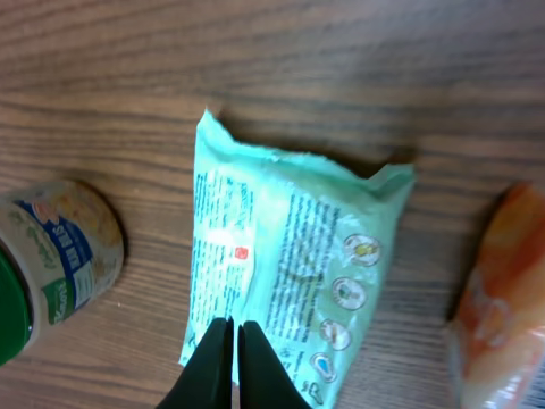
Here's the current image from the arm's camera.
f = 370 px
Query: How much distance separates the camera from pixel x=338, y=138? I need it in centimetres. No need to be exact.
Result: 14 centimetres
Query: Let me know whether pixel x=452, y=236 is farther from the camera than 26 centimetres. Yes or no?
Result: No
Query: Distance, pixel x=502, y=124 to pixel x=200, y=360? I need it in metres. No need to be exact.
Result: 0.12 metres
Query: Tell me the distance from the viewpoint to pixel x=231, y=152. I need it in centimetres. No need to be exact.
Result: 14 centimetres
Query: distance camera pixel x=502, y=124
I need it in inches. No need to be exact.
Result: 5 inches
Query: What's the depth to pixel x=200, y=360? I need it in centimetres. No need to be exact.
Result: 7 centimetres
